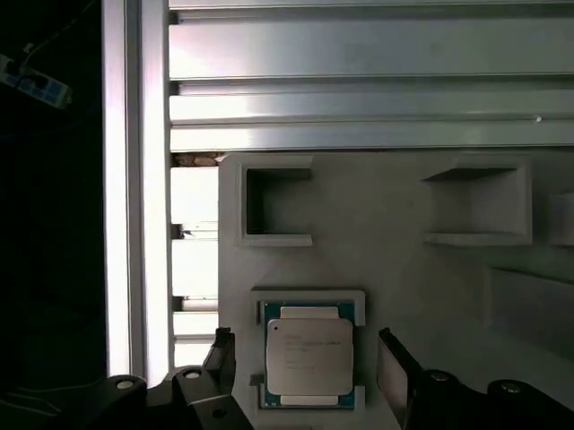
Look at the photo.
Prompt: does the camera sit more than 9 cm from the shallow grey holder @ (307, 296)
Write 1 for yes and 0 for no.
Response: 1

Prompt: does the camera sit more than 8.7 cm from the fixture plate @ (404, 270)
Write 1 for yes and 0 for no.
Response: 1

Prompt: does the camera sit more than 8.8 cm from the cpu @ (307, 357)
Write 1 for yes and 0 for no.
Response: 1

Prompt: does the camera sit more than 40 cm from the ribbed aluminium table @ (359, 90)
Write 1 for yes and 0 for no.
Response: 0

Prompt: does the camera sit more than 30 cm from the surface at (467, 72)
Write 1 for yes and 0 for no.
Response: 0

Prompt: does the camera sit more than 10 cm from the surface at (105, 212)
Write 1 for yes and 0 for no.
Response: 1

